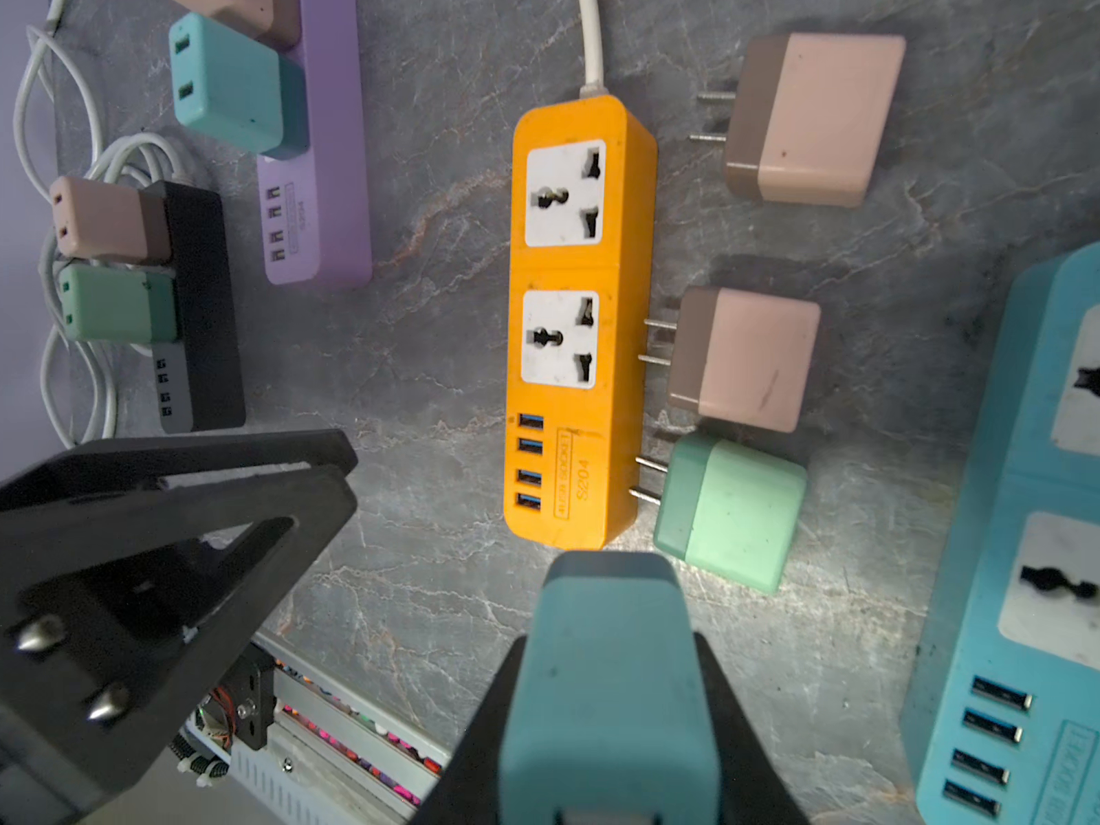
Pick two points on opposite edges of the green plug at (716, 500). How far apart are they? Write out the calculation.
Actual size ≈ 4.3 cm
Edges: (694, 565), (736, 443)
Size in pixels = sqrt((736 - 694)^2 + (565 - 443)^2) = 129 px
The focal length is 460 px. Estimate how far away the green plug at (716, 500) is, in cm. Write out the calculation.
Depth = focal length * actual size / size in pixels = 460 * 4.3 / 129 = 15.3 cm
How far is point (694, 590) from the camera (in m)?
0.194
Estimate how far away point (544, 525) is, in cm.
18.8
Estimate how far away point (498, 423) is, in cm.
23.4
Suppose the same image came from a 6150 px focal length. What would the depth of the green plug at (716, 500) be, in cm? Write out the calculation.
Depth = focal length * actual size / size in pixels = 6150 * 4.3 / 129 = 205.0 cm
